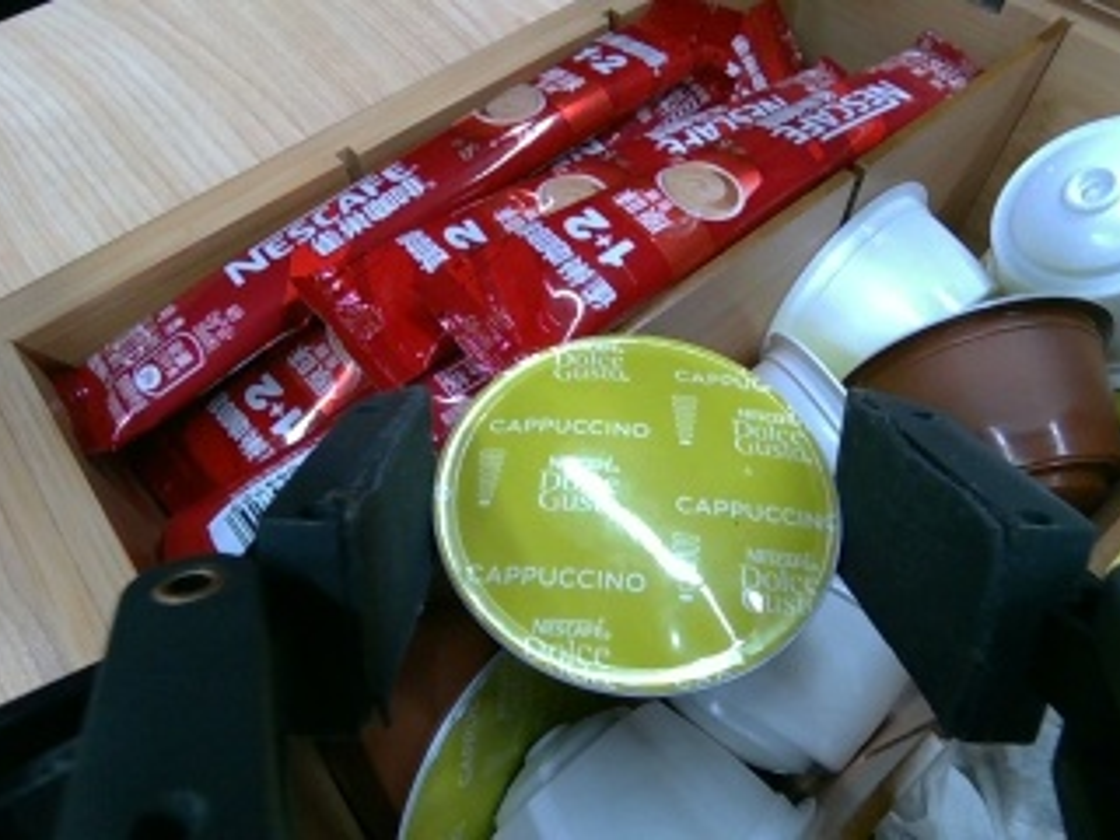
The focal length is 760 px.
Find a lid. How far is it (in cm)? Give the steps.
Pixel: (638, 523)
Opposite edges: (435, 516), (838, 516)
Size in pixels = 838 - 435 = 403 px
Actual size: about 4.6 cm
Distance = focal length * actual size / size in pixels = 760 * 4.6 / 403 = 8.7 cm
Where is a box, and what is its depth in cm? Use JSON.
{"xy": [1083, 61], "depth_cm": 16.3}
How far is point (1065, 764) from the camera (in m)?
0.065
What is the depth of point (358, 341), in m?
0.121
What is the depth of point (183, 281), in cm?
13.9
